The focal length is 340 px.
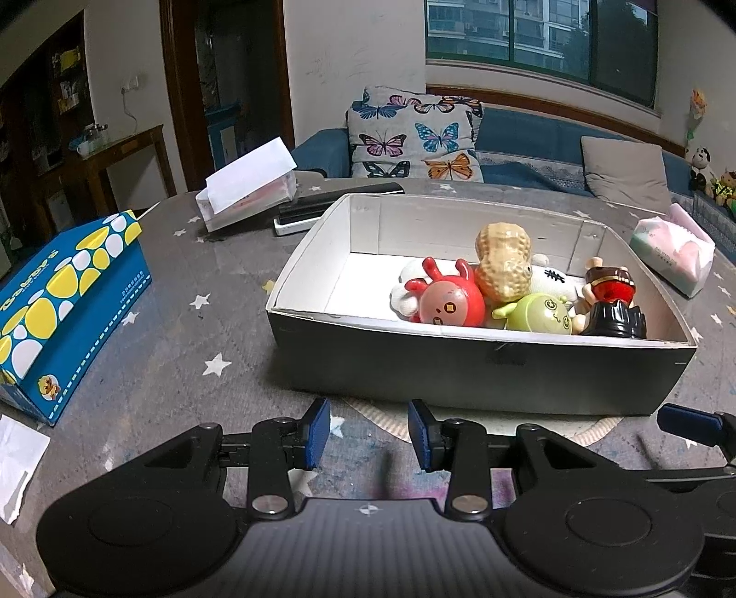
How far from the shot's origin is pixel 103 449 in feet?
0.62

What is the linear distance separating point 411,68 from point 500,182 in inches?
34.29

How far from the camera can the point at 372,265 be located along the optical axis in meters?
0.35

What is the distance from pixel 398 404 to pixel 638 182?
2.11 metres

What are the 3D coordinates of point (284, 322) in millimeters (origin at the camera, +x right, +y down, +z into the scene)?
(-49, -1, 191)

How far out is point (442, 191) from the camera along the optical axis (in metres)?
0.52

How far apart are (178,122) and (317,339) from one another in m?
2.49

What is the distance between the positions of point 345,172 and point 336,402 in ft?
4.73

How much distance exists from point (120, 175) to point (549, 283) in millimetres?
2975

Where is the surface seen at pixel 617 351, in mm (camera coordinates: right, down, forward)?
(142, 16, 159)

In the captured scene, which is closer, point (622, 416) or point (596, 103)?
point (622, 416)

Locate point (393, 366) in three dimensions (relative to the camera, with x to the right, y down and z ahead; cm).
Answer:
(1.3, 2.4, 19.5)

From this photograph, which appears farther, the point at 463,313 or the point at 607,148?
the point at 607,148

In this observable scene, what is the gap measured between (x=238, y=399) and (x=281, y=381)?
0.115 ft

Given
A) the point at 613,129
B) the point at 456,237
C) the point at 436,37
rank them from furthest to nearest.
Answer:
the point at 436,37 > the point at 613,129 > the point at 456,237

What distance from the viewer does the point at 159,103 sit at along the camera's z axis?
5.464 feet

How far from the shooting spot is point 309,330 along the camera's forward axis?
0.620ft

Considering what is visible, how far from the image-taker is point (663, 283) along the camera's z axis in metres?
0.33

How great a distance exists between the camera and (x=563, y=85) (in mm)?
1749

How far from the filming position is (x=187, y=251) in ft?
1.34

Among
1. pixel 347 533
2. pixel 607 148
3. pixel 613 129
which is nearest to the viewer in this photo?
pixel 347 533

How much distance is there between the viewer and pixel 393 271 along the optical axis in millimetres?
340
